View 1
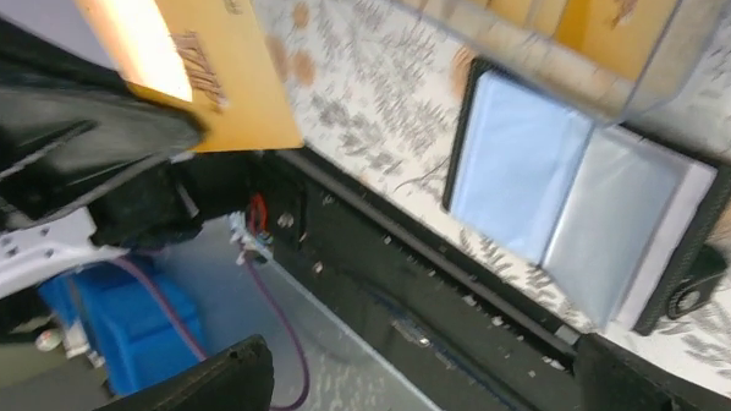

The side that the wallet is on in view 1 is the right.
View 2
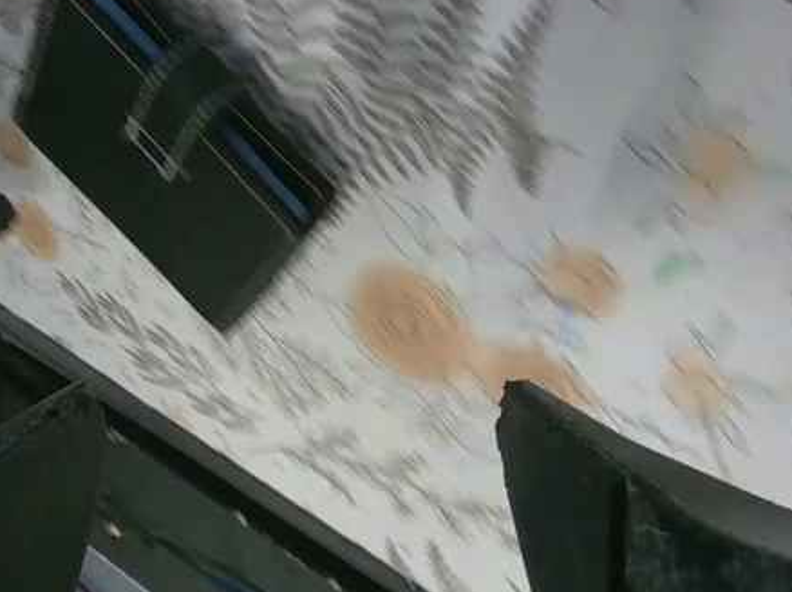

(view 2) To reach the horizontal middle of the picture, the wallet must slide right.
